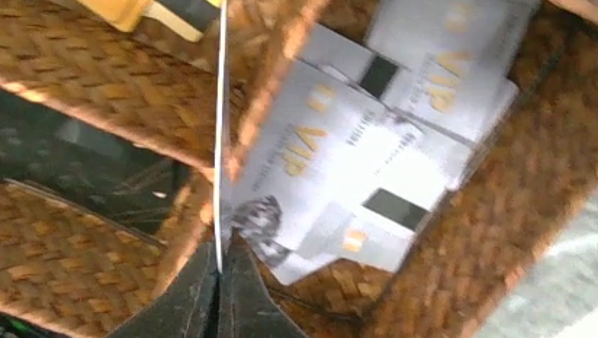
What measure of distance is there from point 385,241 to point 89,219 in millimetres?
144

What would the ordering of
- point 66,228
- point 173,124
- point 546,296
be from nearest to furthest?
point 173,124, point 66,228, point 546,296

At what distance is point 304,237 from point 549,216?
11.8cm

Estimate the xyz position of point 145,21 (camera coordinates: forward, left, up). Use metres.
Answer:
(0.259, 0.064, 0.062)

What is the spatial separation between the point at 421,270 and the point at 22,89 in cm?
19.3

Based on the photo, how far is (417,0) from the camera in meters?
0.26

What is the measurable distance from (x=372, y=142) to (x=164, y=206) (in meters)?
0.10

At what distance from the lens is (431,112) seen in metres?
0.28

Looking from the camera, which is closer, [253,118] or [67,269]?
[253,118]

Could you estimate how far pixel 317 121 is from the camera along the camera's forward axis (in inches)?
10.88

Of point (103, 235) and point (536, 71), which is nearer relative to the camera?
point (536, 71)

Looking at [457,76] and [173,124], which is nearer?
[173,124]

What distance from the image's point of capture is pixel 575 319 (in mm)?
345

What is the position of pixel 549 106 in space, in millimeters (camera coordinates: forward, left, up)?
(259, -99, 25)

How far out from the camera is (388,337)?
0.979 feet

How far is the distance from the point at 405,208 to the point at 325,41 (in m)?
0.09

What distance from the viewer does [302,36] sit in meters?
0.19

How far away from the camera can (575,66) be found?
25.2 cm

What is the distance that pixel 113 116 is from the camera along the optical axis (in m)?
0.20

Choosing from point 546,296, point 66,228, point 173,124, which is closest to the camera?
point 173,124

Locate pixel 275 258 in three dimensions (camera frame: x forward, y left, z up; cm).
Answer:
(31.5, 1.3, -4.5)

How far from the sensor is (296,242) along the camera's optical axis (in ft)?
1.01

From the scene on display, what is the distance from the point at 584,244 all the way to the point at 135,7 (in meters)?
0.24
